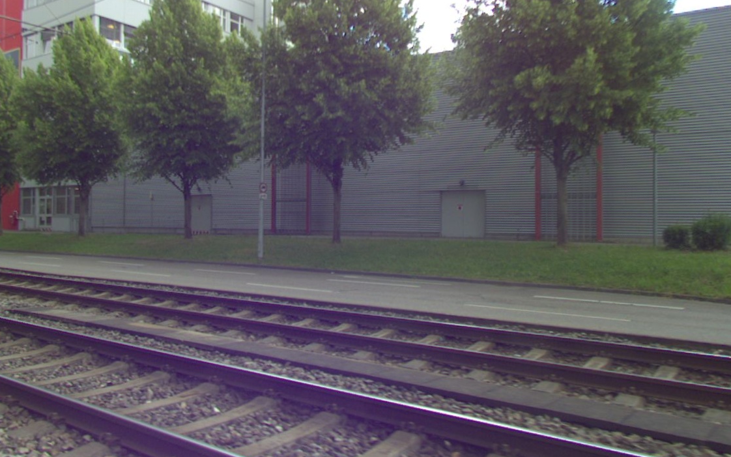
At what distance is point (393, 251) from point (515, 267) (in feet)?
18.0

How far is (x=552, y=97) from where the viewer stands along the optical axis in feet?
67.1

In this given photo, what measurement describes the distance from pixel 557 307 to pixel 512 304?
32.5 inches

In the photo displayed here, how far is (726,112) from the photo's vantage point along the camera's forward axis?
2664cm

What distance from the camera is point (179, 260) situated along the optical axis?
27.8 metres

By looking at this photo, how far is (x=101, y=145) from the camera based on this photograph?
1410 inches

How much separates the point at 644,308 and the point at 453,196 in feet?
63.0

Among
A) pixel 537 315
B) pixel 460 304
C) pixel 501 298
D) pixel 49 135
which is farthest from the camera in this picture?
pixel 49 135

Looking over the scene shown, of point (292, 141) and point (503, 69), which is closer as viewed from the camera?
point (503, 69)

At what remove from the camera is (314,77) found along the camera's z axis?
25.1 meters

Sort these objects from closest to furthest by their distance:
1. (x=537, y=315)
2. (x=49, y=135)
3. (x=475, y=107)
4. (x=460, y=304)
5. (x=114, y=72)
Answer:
(x=537, y=315), (x=460, y=304), (x=475, y=107), (x=49, y=135), (x=114, y=72)

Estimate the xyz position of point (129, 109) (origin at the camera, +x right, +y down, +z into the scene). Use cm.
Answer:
(-1106, -543, 2925)

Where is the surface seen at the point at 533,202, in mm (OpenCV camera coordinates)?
(7469, -1160, 30388)

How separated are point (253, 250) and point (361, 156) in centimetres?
659

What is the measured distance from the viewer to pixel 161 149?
30.1m

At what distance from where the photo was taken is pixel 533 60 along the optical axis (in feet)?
74.3

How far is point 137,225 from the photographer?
42.2 metres

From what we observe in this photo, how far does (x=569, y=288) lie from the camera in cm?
1830

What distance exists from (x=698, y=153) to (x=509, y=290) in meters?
14.3

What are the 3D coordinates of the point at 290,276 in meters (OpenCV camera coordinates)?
(-2.41, 1.49, 20.80)

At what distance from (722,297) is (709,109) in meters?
13.8

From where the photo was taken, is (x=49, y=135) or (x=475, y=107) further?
(x=49, y=135)

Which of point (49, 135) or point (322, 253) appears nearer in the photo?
point (322, 253)
